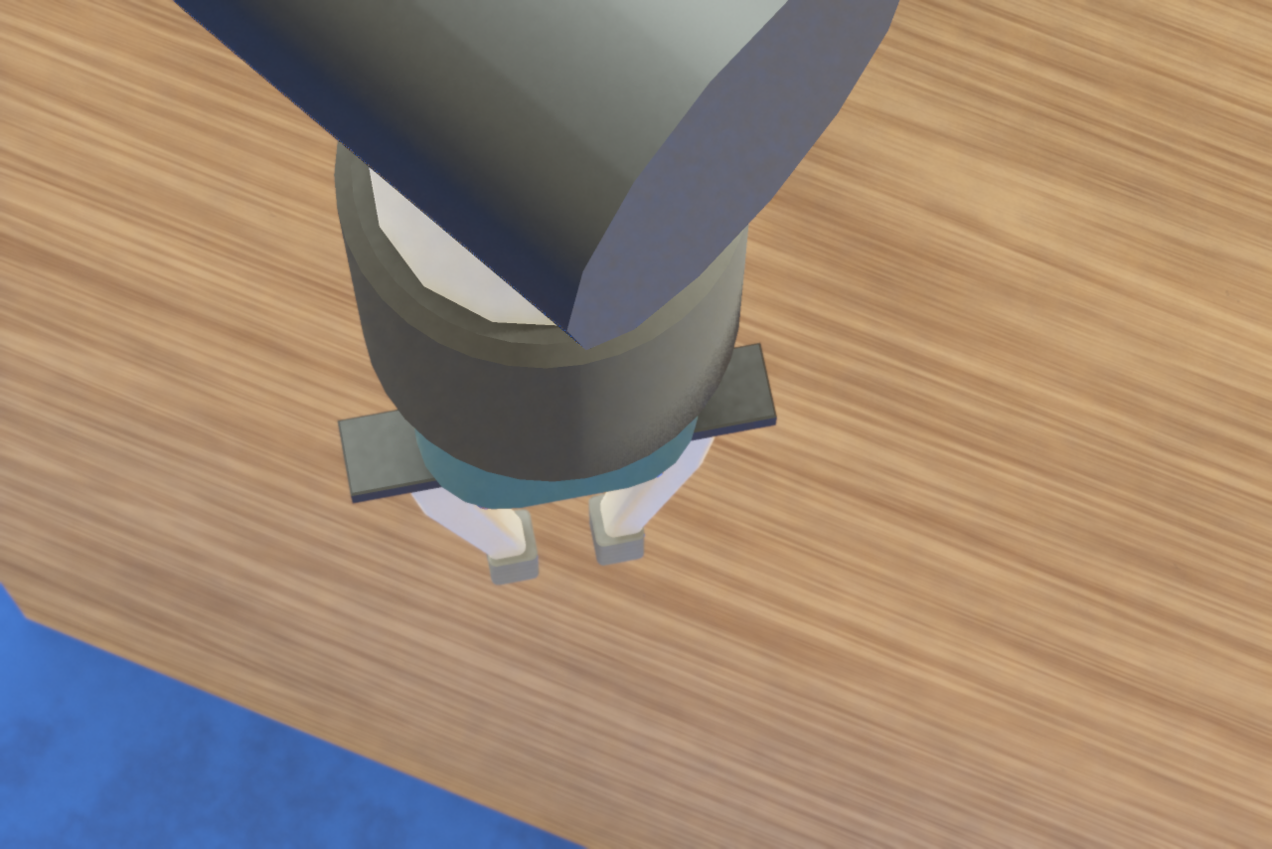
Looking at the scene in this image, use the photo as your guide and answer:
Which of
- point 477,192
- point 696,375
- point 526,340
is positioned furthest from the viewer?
point 696,375

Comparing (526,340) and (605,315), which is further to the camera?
(526,340)

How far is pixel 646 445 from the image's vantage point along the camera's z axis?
0.605 m

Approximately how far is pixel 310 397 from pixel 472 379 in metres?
0.568

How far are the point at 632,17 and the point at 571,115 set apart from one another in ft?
0.051

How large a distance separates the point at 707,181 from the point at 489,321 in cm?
7.8

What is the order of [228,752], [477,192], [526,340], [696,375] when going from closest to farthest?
1. [477,192]
2. [526,340]
3. [696,375]
4. [228,752]

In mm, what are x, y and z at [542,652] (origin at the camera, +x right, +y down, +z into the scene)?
(-37, 90, 1345)

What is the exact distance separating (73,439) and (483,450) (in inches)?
29.75

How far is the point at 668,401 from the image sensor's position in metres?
0.590

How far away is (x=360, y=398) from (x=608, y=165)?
2.146 feet

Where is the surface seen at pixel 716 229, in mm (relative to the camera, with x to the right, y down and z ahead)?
(12, -29, 508)

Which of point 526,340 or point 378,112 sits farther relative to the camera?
point 526,340

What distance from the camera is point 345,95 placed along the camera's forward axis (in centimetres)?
47.7

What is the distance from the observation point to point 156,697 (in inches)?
68.94

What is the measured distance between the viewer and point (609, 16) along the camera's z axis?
453mm

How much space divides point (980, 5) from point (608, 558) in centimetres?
17.0

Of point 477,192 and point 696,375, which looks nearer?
point 477,192

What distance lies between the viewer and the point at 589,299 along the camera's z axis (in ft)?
1.562

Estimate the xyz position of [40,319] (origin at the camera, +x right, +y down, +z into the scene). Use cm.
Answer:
(-20.6, -3.6, 117.5)

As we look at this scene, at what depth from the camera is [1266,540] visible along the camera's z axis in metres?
0.876

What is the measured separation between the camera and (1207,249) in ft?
2.361

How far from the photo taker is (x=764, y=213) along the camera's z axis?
2.638 ft
